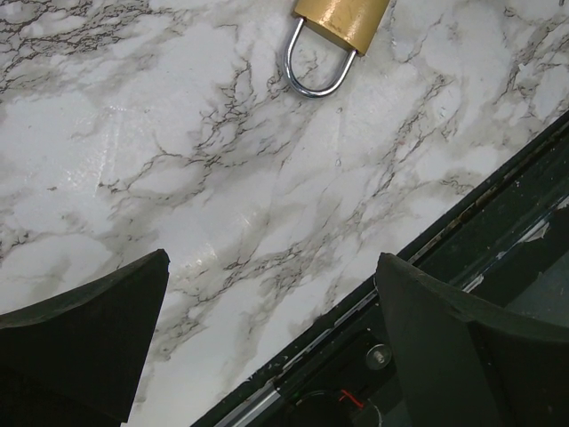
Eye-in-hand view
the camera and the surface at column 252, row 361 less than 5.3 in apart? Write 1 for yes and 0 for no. 0
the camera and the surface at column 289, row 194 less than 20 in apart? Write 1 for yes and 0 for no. 1
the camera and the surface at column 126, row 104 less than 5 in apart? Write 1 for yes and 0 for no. 0
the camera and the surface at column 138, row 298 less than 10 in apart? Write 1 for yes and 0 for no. 1
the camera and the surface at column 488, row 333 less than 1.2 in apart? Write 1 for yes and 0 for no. 0
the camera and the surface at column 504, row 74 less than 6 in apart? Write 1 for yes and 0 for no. 0
